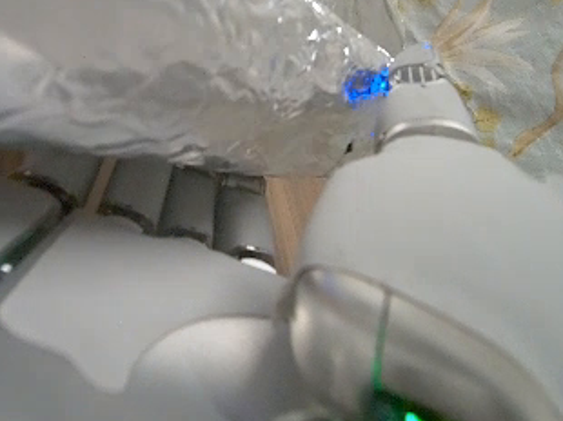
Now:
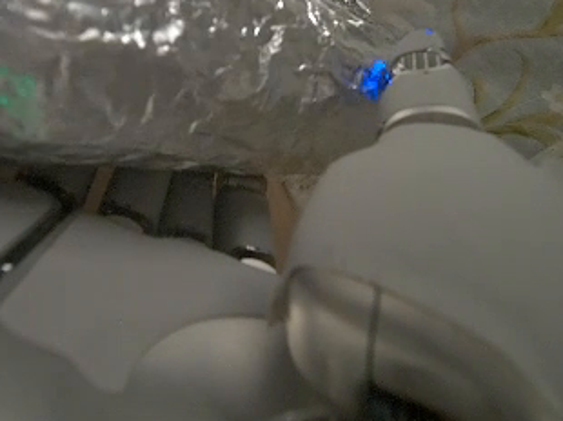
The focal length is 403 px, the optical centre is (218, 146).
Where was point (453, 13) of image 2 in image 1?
[553, 75]
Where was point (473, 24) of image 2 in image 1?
out of view
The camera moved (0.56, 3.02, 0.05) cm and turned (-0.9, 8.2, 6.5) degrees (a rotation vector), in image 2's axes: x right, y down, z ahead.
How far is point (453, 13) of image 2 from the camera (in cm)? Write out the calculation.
In image 1: (553, 75)
Lens distortion: small, but non-square pixels can throw off triangulation
Estimated depth ≈ 46.7 cm
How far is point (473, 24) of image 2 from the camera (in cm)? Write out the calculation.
In image 1: out of view, so can't triangulate
Estimated depth ≈ 45.6 cm
